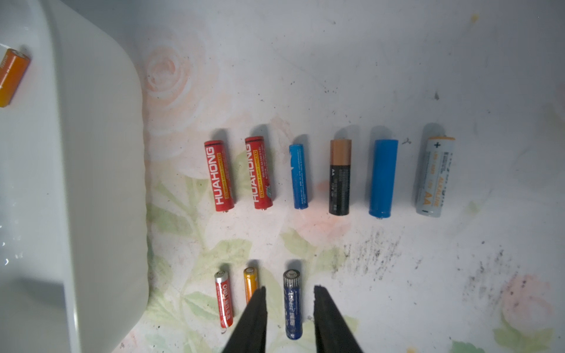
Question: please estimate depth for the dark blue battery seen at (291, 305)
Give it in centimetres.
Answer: About 15.1 cm.

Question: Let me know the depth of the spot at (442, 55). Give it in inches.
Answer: I'd say 5.0 in.

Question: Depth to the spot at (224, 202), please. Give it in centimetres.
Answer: 14.3 cm.

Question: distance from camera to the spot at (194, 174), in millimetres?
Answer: 155 mm from the camera.

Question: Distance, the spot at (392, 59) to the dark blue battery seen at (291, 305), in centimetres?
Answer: Best guess: 17.7 cm.

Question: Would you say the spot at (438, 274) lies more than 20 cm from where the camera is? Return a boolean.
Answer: false

